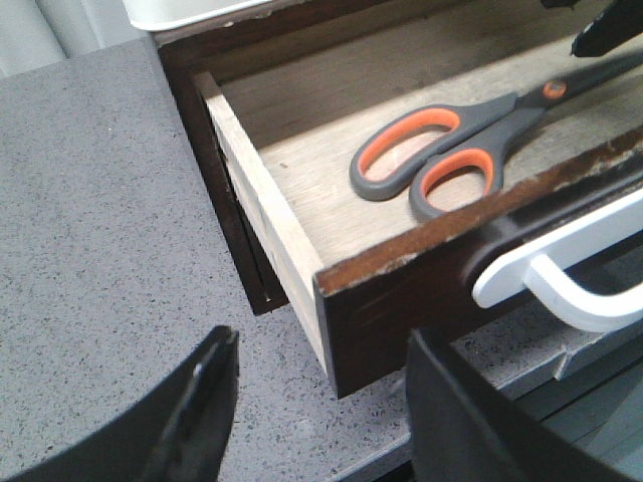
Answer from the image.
**How far in the gripper's pointing direction does the drawer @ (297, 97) lie beyond the fingertips? Tell me briefly.**
Around 8.6in forward.

**left or right to line up w/ the scissors? Tell me briefly.**
That's right.

**Looking at this frame, how far are the fingertips from the white handle @ (534, 265)? Tell me briefly.**
Roughly 3.6in.

**Exercise: find the lateral displacement from the fingertips to the drawer. Tell me briefly.**
Approximately 0.5in left.

**Tell me the along-axis distance from the gripper's tips to the scissors. Tell me briefly.**
6.9in.

